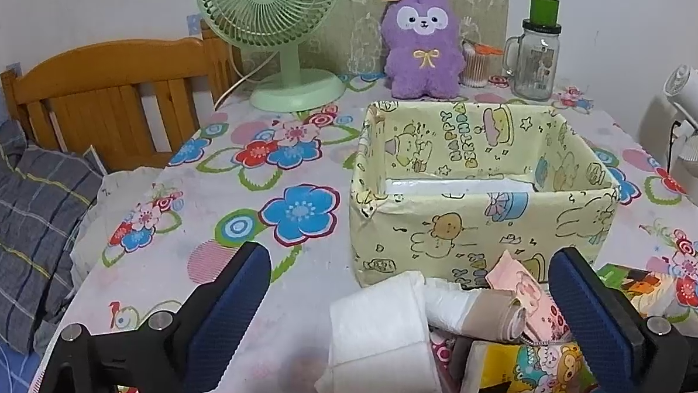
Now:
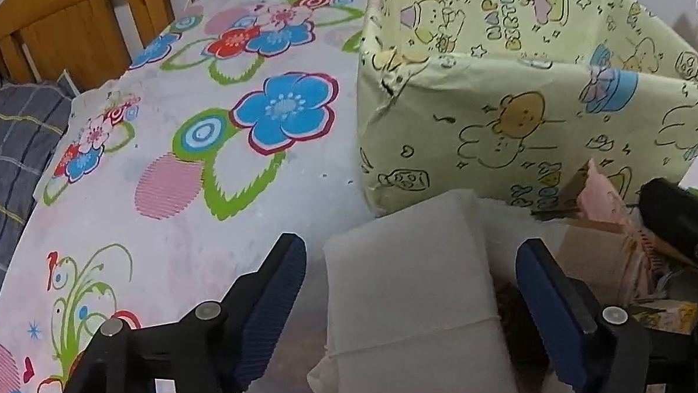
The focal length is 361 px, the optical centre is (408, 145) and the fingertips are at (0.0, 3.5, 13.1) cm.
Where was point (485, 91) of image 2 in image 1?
[422, 214]
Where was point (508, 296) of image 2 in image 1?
[451, 336]
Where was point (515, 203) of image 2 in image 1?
[457, 281]
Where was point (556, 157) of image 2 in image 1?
[479, 250]
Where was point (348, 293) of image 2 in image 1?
[342, 330]
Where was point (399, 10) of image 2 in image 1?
[384, 142]
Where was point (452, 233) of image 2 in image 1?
[403, 296]
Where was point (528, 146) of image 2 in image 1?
[456, 244]
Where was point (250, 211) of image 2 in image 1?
[277, 285]
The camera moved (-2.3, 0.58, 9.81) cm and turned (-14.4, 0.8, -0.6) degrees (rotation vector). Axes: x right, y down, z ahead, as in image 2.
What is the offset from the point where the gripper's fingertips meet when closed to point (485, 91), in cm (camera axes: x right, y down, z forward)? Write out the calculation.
Same point in image 1: (422, 214)
Lens distortion: small
Without the rotation = (422, 214) rotated by (14.4, -0.8, 0.6) degrees = (417, 123)
Shift in x = 417 − 485 = -68 px
Pixels from centre = 417 − 408 = 9 px
Depth = (focal length × move right − pixels from centre × move ahead) / shift = (361 × (-2.3) − 9 × 9.81) / (-68) = (-830.3 − 88.29) / (-68) = -918.59 / (-68) = 13.5 cm
Right of the camera = (x − centre x) × depth / focal length = (485 − 408) × 13.5 / 361 = 2.9 cm
Down from the camera = (y − centre y) × depth / focal length = (91 − 145) × 13.5 / 361 = -2.0 cm
Offset = (right, down, depth) − fingertips = (2.9, -2.0, 13.5) − (0.0, 3.5, 13.1) = (2.9, -5.5, 0.4) cm
Would the fingertips close on that exact spot? no
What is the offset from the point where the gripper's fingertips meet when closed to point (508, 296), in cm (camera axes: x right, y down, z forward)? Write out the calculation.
Same point in image 1: (451, 336)
Lens distortion: too large to triangulate
Estimated depth ≈ 12.2 cm
Right of the camera ≈ 3.7 cm
Down from the camera ≈ 5.6 cm
Offset = (right, down, depth) − fingertips = (3.7, 5.6, 12.2) − (0.0, 3.5, 13.1) = (3.7, 2.1, -0.9) cm
Would the fingertips close on that exact spot? maybe
